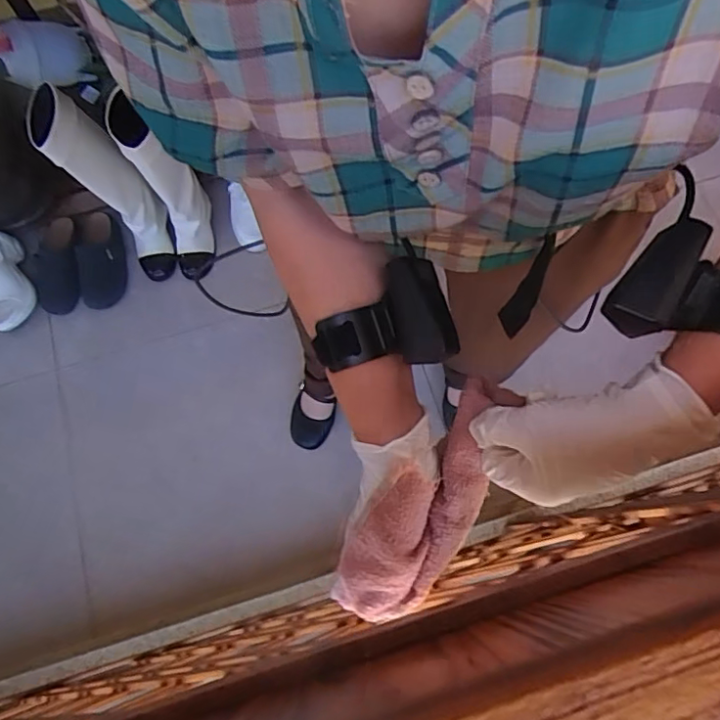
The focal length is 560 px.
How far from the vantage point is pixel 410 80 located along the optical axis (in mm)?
227

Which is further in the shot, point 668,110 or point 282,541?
point 282,541

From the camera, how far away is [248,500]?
4.177 feet

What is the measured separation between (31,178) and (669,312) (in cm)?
138.2

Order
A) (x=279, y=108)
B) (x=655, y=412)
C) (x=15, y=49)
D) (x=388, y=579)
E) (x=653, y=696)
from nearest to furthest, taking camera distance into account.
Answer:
(x=653, y=696)
(x=279, y=108)
(x=655, y=412)
(x=388, y=579)
(x=15, y=49)

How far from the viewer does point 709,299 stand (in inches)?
11.85

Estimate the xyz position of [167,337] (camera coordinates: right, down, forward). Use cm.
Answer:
(-46.3, -5.3, 134.1)

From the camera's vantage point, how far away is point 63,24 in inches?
46.99

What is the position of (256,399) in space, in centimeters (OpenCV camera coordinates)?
(-24.9, 9.6, 134.5)

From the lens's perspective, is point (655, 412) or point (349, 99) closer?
point (349, 99)

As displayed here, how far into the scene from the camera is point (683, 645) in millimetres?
125

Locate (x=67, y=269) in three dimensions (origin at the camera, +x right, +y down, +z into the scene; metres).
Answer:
(-0.687, -0.213, 1.310)

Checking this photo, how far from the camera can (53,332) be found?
131.0cm

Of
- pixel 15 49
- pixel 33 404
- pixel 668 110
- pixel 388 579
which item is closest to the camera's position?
pixel 668 110

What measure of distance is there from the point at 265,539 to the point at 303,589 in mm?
259

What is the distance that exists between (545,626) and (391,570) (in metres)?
0.12

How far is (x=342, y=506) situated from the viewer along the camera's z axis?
50.43 inches

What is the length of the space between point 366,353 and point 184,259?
1.08 meters

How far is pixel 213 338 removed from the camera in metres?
1.36

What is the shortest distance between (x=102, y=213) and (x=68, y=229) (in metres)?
0.09

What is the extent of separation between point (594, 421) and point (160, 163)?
40.32 inches

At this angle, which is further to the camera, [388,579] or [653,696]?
[388,579]

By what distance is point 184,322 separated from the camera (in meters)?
1.36
